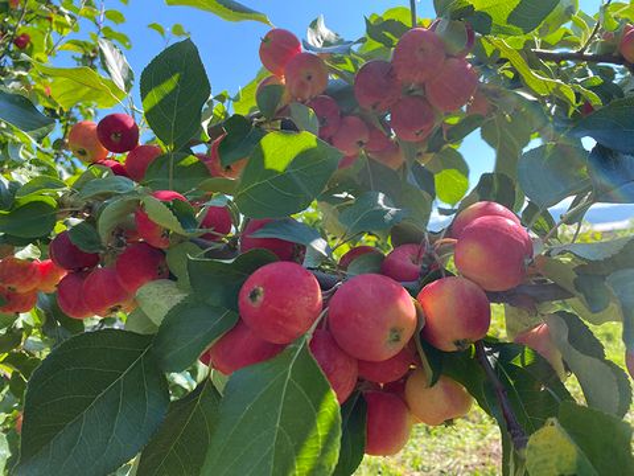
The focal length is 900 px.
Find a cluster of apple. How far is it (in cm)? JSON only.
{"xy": [383, 320], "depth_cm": 42.7}
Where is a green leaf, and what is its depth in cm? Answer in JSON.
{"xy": [175, 94], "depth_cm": 57.4}
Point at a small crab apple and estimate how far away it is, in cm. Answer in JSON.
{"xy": [371, 317], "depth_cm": 42.6}
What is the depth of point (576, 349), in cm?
47.7
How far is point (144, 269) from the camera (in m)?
0.540
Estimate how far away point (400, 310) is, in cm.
43.6
